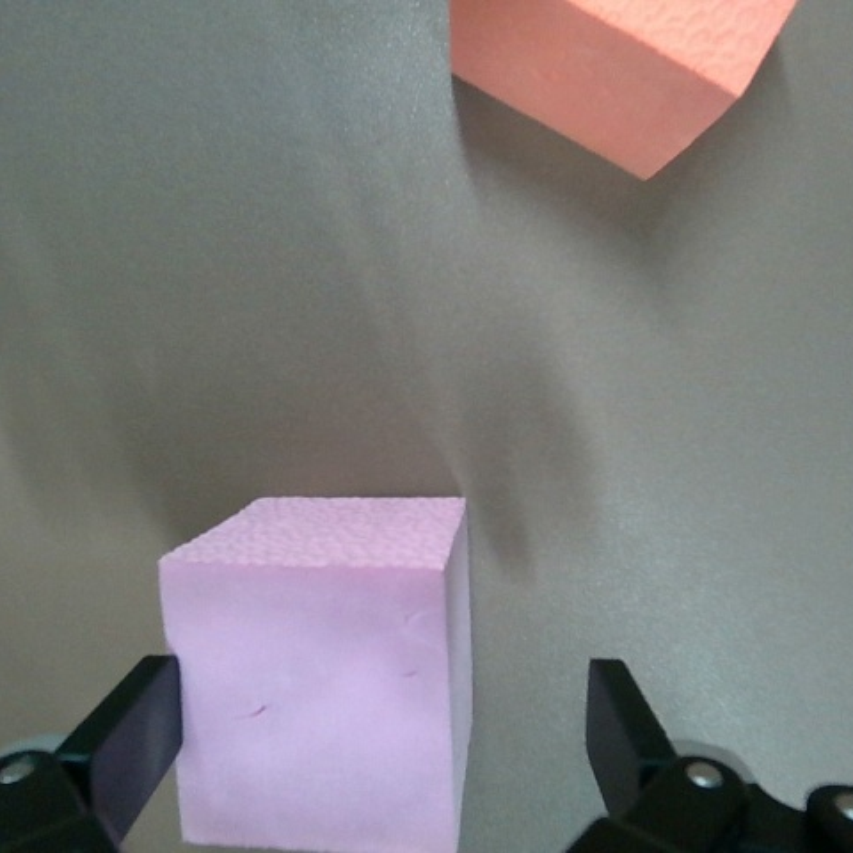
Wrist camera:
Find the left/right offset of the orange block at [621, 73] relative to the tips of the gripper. Right by 4.8 centimetres
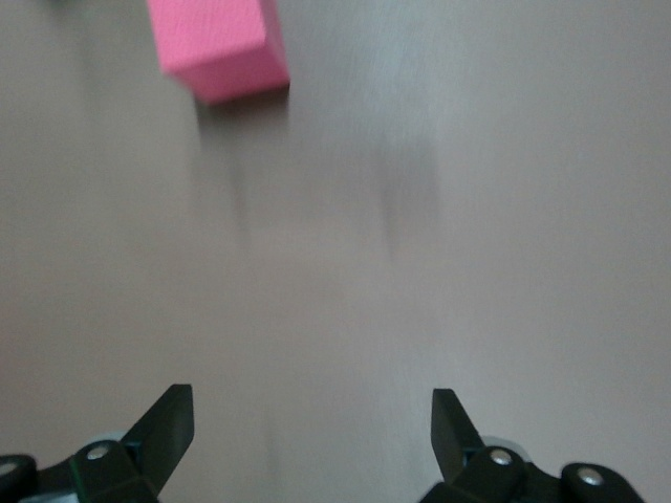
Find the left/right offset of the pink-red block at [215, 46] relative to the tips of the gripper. Left by 5.5 centimetres
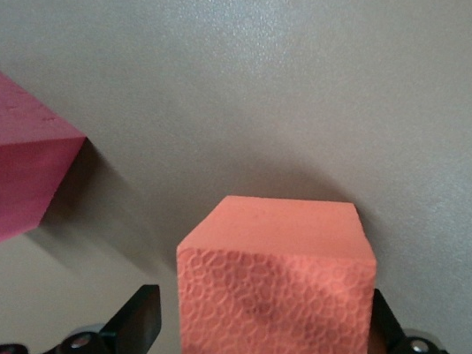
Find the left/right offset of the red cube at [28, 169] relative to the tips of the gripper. Left by 9.8 centimetres
